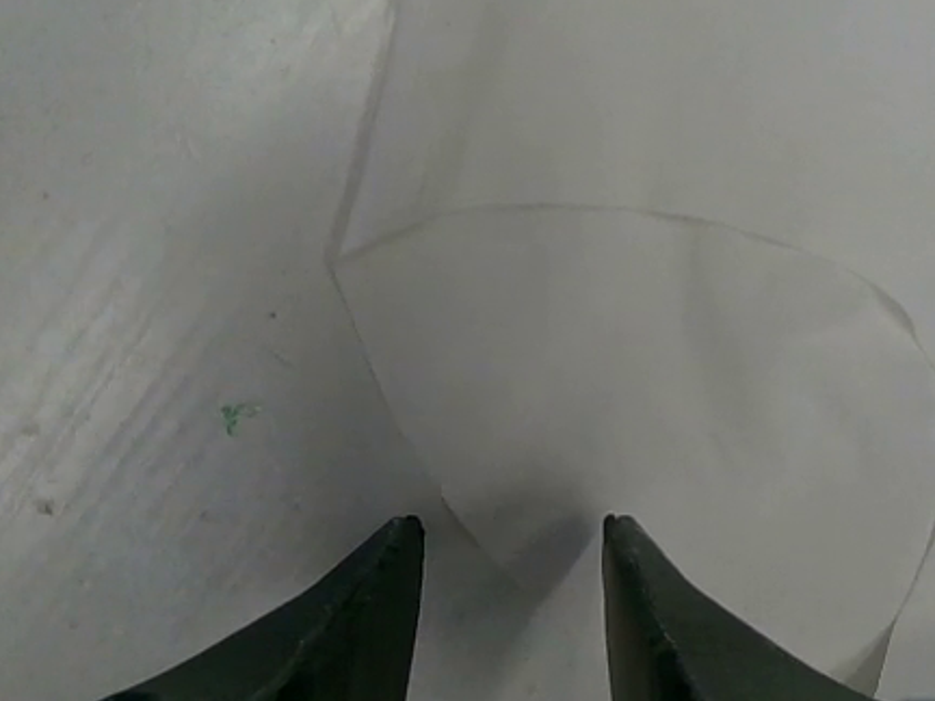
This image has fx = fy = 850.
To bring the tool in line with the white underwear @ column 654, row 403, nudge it right.
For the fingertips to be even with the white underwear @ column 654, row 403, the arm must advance 2.0 cm.
